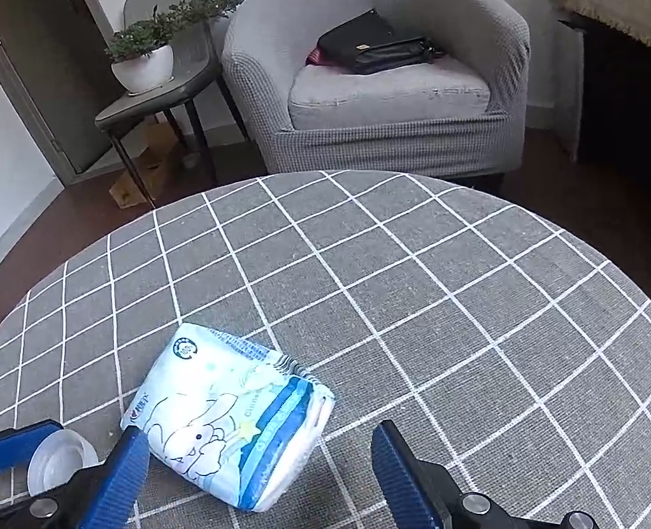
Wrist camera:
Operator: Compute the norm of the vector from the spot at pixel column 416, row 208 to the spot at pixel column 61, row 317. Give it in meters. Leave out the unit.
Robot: 0.24
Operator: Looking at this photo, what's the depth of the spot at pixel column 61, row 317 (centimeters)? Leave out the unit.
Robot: 22
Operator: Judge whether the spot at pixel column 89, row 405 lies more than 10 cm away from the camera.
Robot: yes
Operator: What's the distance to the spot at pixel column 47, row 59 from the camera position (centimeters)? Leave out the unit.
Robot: 171
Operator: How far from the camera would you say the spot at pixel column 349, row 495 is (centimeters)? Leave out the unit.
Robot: 12
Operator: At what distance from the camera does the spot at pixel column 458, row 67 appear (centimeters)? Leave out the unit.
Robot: 88
